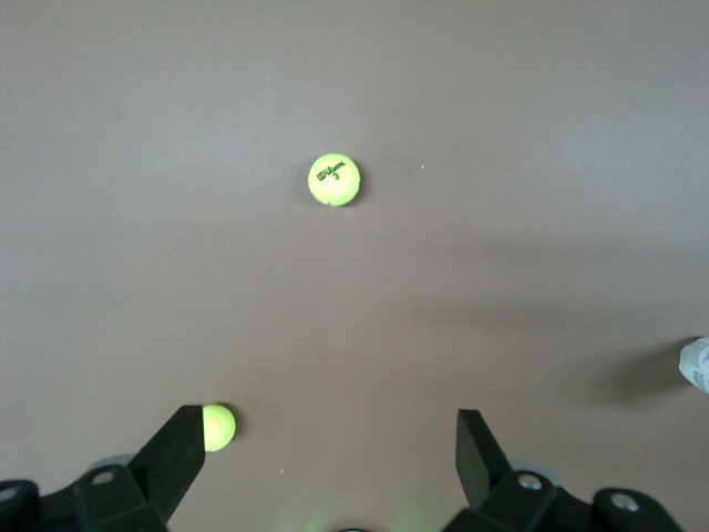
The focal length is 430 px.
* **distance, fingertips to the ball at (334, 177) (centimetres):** 42.5
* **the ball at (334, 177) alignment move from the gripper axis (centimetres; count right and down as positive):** -2.1, -14.6
